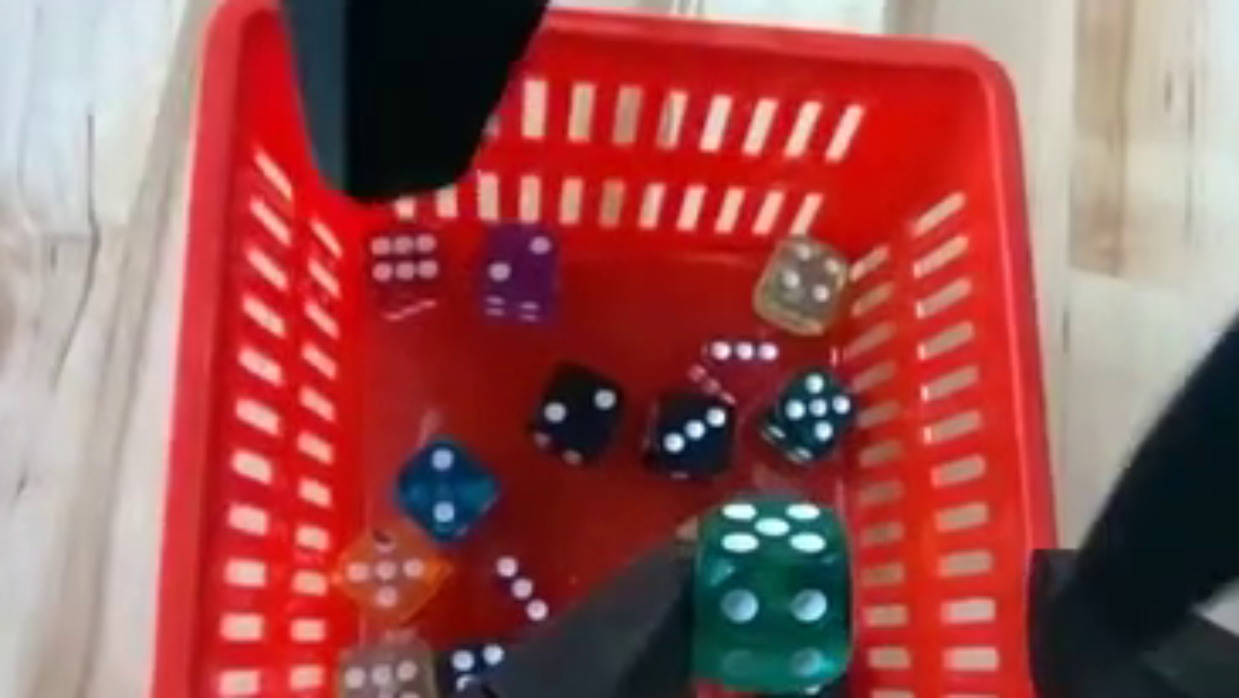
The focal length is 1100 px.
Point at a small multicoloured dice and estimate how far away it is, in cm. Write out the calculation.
Position in the image: (523, 245)
Edges: (519, 225), (519, 320)
Size in the image = 320 − 225 = 95 px
Real size ≈ 1.6 cm
Depth = focal length × real size / size in the image = 1100 × 1.6 / 95 = 18.5 cm
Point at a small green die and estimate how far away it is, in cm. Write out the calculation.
Position in the image: (770, 570)
Edges: (773, 499), (773, 689)
Size in the image = 689 − 499 = 190 px
Real size ≈ 1.7 cm
Depth = focal length × real size / size in the image = 1100 × 1.7 / 190 = 9.8 cm
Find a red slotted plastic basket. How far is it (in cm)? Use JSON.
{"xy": [695, 140], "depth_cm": 17.9}
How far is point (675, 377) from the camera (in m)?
0.20
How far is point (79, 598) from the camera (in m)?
0.18
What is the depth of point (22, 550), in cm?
17.7
